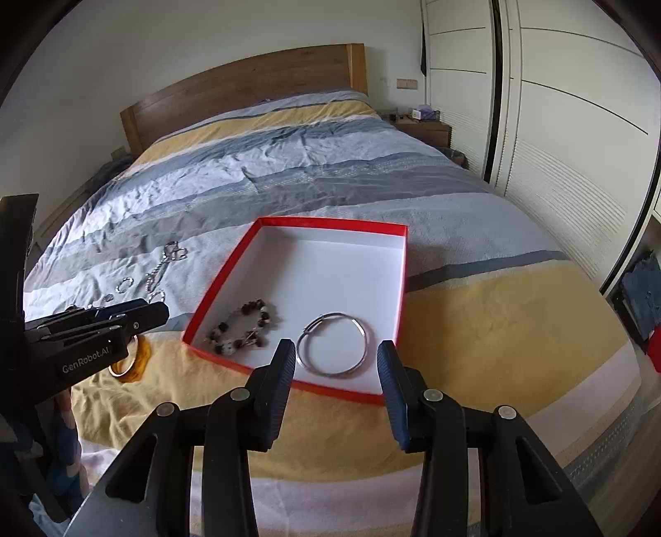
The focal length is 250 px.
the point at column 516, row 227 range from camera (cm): 35.0
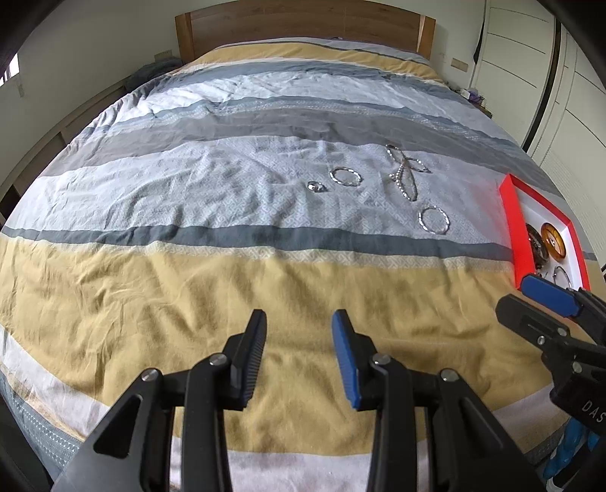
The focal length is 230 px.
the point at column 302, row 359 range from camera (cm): 15.1
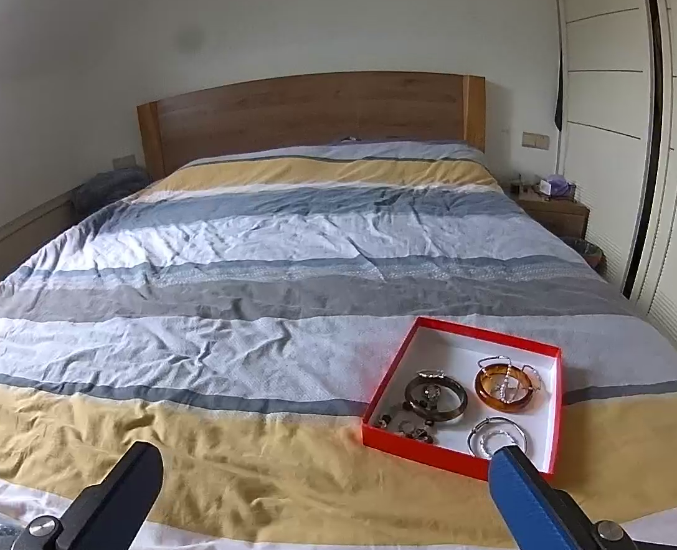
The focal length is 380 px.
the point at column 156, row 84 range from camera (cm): 183.1
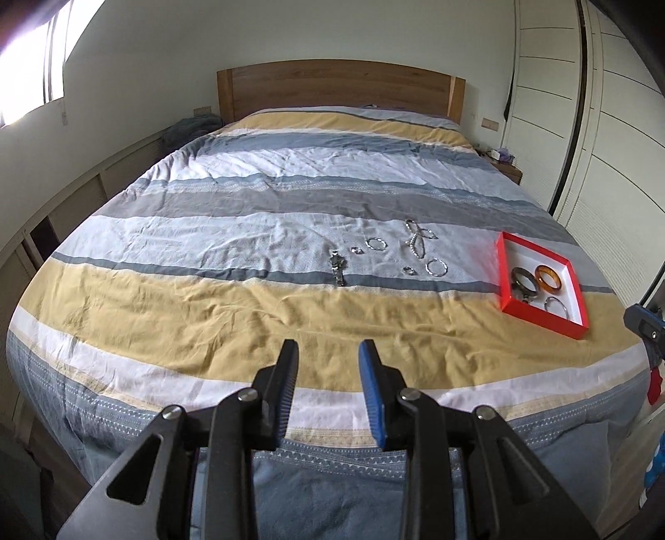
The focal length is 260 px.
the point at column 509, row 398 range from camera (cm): 23.6
